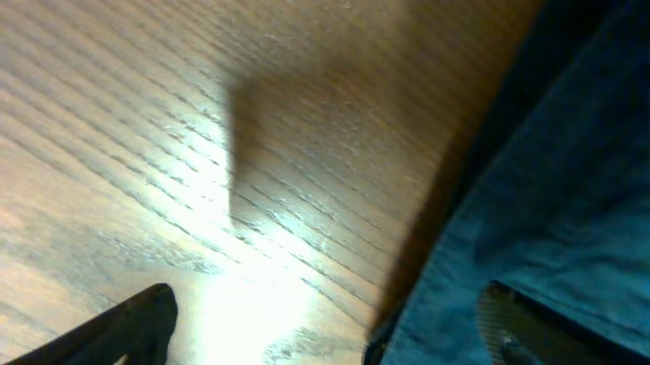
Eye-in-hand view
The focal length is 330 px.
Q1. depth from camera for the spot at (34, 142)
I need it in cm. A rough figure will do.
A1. 11 centimetres or so.

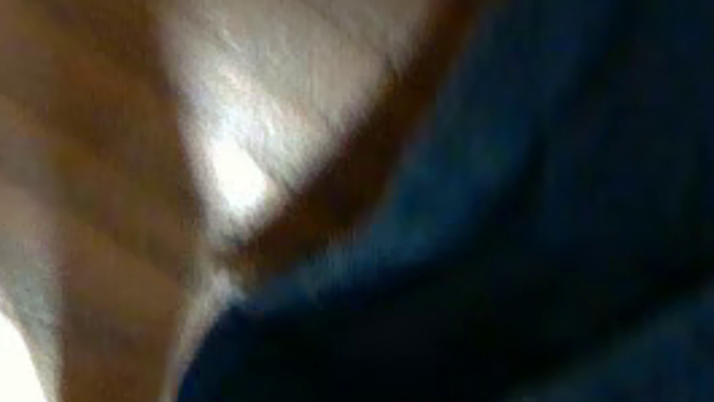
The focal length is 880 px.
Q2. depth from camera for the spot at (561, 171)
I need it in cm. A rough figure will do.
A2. 7 centimetres or so.

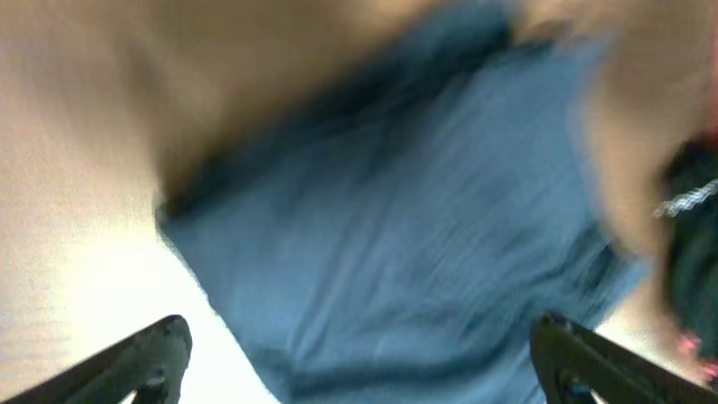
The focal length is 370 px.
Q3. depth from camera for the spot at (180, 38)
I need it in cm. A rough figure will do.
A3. 18 centimetres or so.

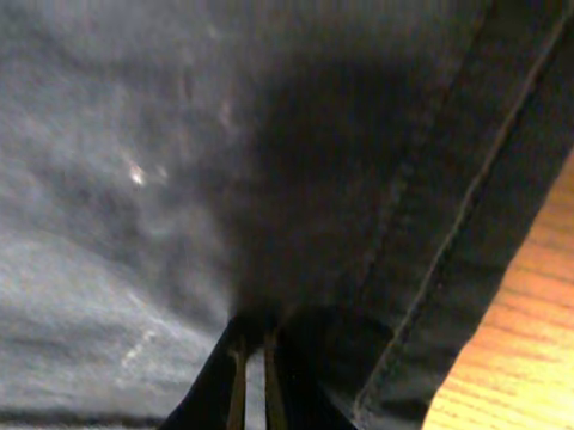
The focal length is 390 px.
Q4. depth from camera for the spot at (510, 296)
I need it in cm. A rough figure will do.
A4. 9 centimetres or so.

